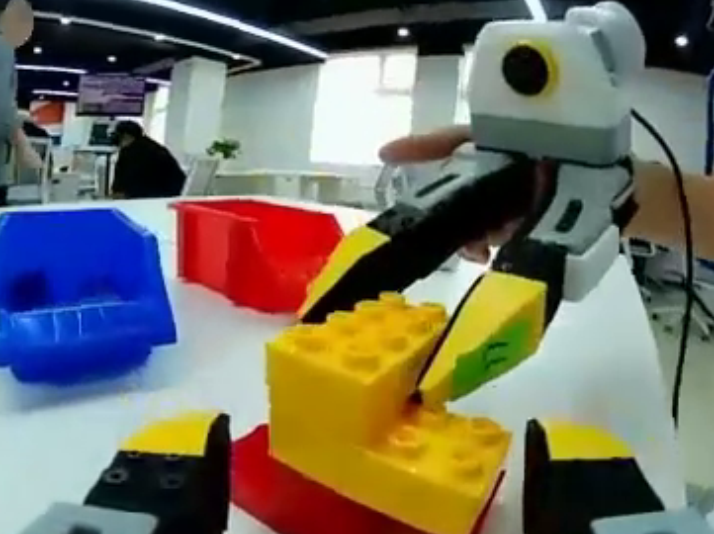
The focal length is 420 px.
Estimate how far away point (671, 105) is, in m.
3.354
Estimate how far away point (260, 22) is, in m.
4.435
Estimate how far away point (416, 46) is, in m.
4.839
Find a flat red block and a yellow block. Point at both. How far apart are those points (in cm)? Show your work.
Flat red block: at (305, 503), depth ~ 11.6 cm
Yellow block: at (345, 374), depth ~ 9.7 cm
Gap in the image plane ~ 5.7 cm
Depth gap = 11.6 - 9.7 = 1.9 cm
Distance = sqrt(gap in the image plane**2 + depth gap**2) = sqrt(5.7**2 + 1.9**2) = 6.0 cm
